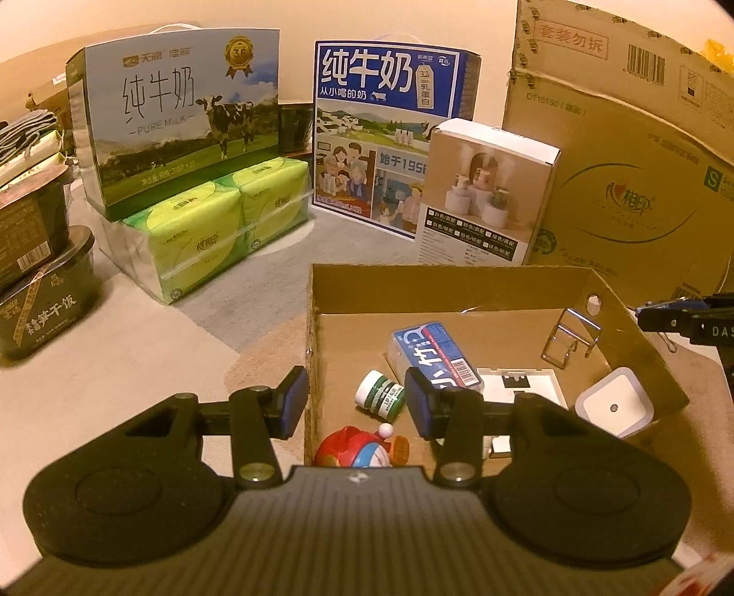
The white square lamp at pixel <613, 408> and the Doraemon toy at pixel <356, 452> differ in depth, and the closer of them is the Doraemon toy.
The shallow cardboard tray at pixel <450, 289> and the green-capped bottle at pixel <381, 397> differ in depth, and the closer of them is the green-capped bottle.
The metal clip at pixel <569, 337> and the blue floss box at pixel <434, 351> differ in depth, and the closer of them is the blue floss box.
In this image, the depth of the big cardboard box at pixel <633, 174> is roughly 31.1 cm.
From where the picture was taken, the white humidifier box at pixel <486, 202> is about 32.6 cm away.
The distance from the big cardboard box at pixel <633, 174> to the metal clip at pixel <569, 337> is 22.9 cm.
